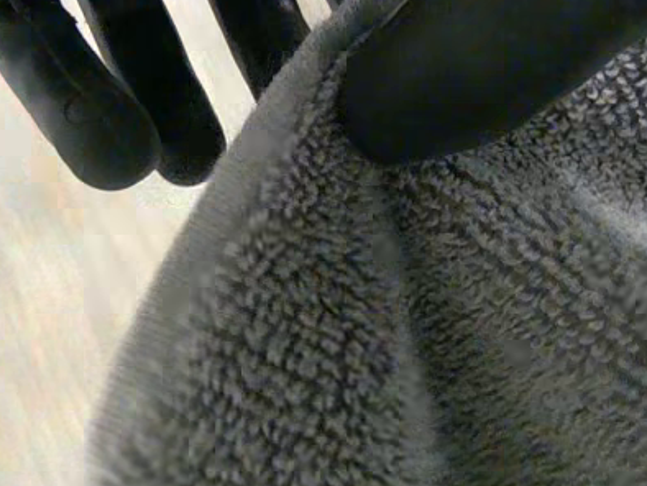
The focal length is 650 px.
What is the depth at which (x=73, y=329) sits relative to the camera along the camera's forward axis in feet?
1.768

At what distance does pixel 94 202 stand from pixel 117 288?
0.075 metres

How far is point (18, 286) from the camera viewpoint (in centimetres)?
53.0

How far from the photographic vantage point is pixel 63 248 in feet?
1.761

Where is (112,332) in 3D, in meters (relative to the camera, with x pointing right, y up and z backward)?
(-0.178, -0.075, -0.545)

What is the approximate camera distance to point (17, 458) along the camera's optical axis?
0.531m

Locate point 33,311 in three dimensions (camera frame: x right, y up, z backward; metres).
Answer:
(-0.242, -0.057, -0.532)

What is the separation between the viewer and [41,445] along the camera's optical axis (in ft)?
1.753

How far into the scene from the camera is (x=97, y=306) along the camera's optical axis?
1.780ft

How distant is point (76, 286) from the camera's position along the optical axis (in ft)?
1.769

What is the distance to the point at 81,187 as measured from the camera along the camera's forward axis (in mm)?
538

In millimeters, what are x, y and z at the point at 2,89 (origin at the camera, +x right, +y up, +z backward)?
(-271, 129, -522)

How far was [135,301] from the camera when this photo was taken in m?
0.549
